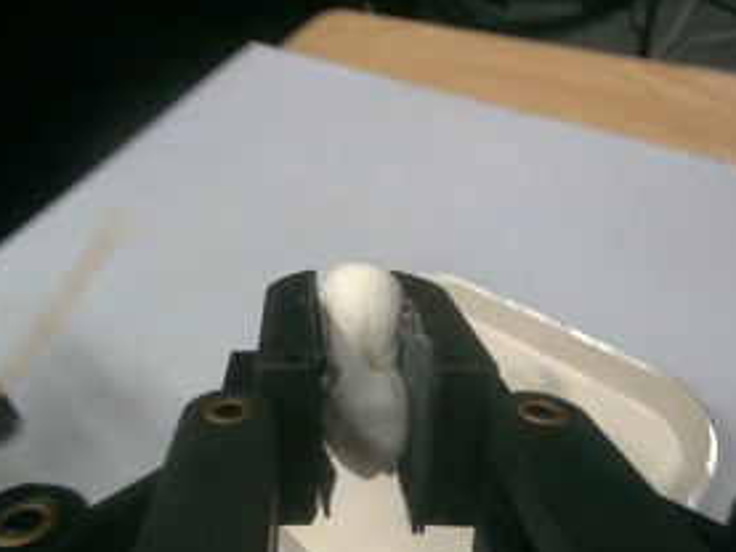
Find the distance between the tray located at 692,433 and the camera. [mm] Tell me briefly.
About 231 mm.
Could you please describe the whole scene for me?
A black two-fingered gripper is holding a soft-looking, lumpy white object above a shallow white tray. The tray rests on a pale surface, with a light wooden edge behind it and a dark area at the upper left. A blurred, pale tan stick-like strip is visible on the left.
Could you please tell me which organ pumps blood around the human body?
The heart pumps blood around the human body.
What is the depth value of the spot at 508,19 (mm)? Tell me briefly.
About 1509 mm.
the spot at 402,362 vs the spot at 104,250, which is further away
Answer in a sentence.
The spot at 104,250 is farther.
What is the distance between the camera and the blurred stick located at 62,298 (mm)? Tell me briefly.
Approximately 382 mm.
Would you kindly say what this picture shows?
It shows a black gripper pinching a lumpy white object over a white tray on a pale surface.
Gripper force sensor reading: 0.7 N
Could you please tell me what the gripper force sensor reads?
The gripper force sensor reads 0.7 N.
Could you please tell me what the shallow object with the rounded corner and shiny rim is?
It is a white tray.
